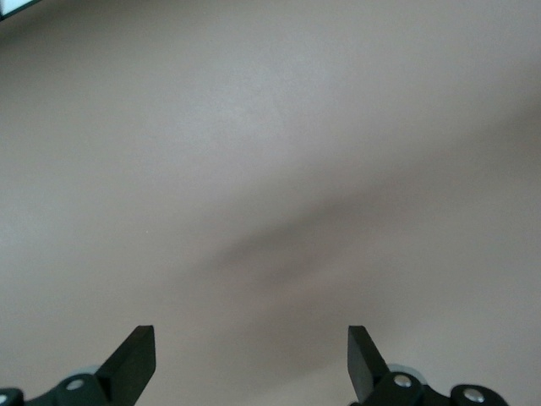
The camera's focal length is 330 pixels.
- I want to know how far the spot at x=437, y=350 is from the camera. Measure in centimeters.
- 58.3 cm.
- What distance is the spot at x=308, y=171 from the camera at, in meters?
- 0.512 m.
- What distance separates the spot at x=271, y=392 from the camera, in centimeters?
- 59.7 cm.
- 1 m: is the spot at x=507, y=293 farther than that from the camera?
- No.
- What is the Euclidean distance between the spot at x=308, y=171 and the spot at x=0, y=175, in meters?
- 0.481 m.
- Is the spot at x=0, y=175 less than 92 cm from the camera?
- Yes.
